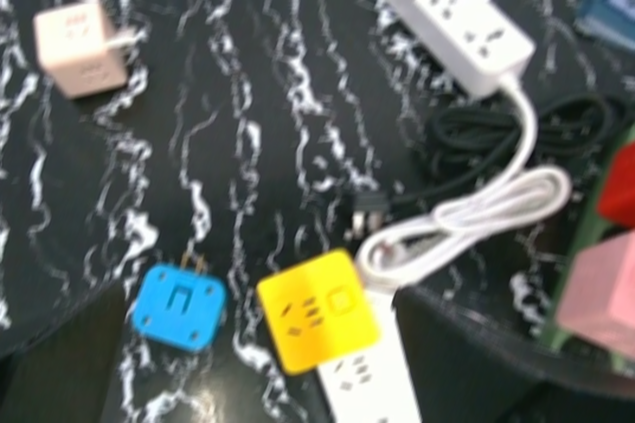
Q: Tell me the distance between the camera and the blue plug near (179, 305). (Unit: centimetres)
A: approximately 35.3 cm
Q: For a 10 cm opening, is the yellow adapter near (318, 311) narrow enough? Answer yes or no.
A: yes
